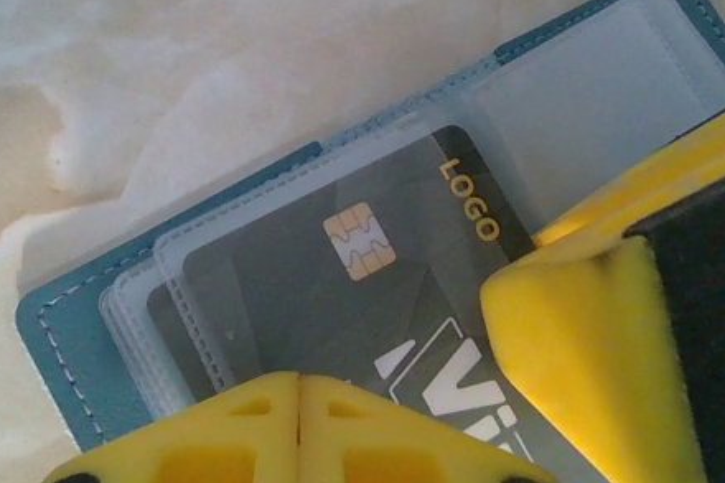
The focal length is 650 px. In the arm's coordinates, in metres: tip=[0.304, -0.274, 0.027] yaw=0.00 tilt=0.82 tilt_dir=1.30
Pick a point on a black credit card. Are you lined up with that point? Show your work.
Black credit card: at (338, 267)
Going straight down, the gripper lands at: (275, 407)
Offset right in the picture ≈ 0.007 m
Offset up in the picture ≈ 0.021 m
Picture right, in the arm's axes = (cos(yaw), sin(yaw)) = (cos(0.00), sin(0.00)) = (1.000, 0.000)
Picture up, in the arm's axes = (-sin(yaw), cos(yaw)) = (0.000, 1.000)
Move = offset right * picture right + offset up * picture up = 0.007 * (1.000, 0.000) + 0.021 * (0.000, 1.000) = (0.007, 0.021) m
Target = tip + move = (0.304, -0.274) + (0.007, 0.021) = (0.311, -0.253) m
Distance to move = sqrt(0.007^2 + 0.021^2) = 0.022 m
Lined up (within 0.02 m)? 0.022 >= 0.02, so no
